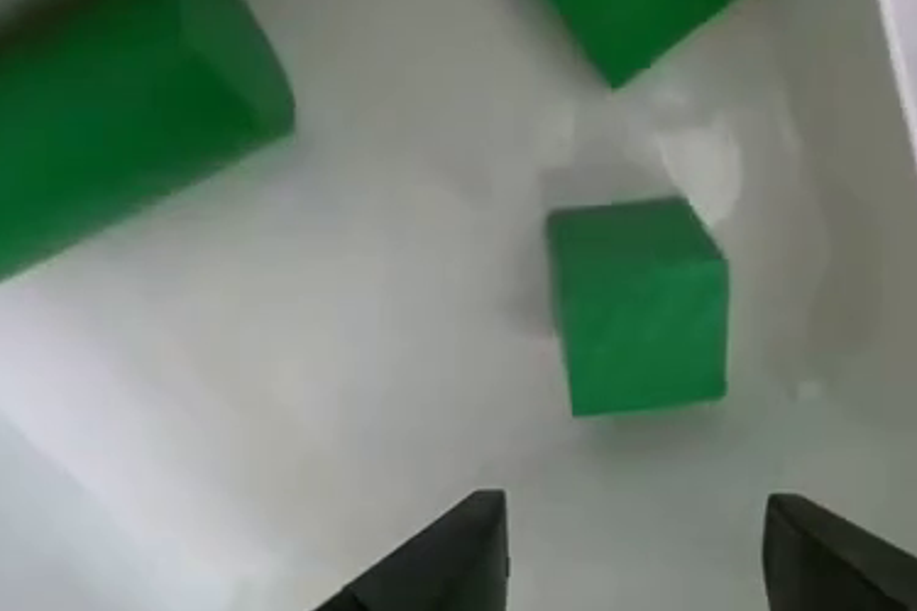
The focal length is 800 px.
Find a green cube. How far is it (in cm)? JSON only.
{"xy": [639, 267], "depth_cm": 14.3}
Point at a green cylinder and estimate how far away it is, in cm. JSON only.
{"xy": [108, 108], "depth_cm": 11.6}
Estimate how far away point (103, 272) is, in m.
0.162
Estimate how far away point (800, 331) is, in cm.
17.8
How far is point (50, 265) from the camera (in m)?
0.160
